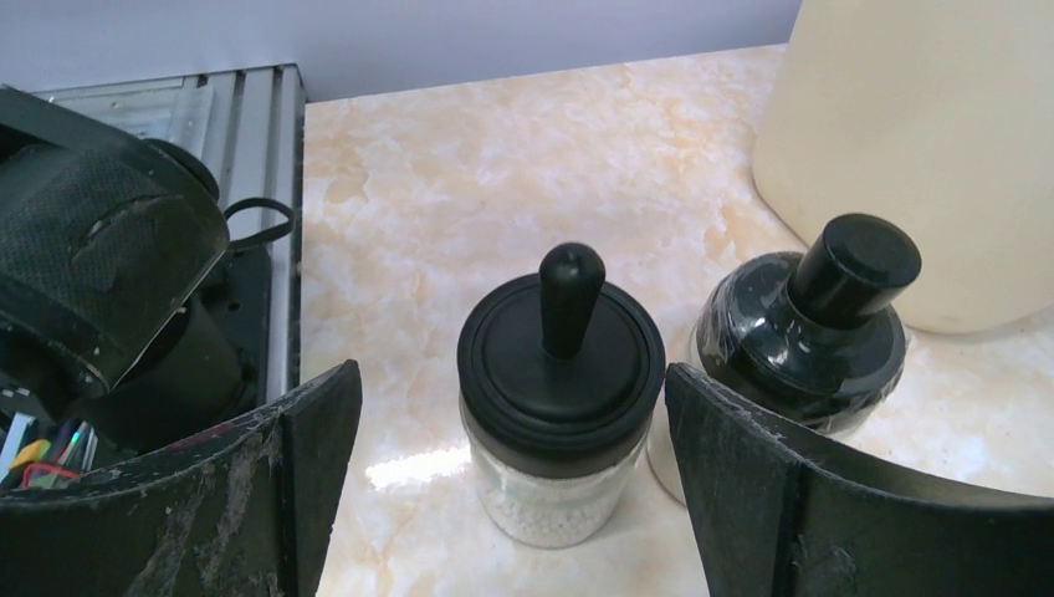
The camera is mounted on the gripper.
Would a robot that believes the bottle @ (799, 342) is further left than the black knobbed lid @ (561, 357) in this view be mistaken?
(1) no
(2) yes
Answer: 2
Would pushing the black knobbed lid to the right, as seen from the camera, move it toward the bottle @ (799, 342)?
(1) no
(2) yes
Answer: 2
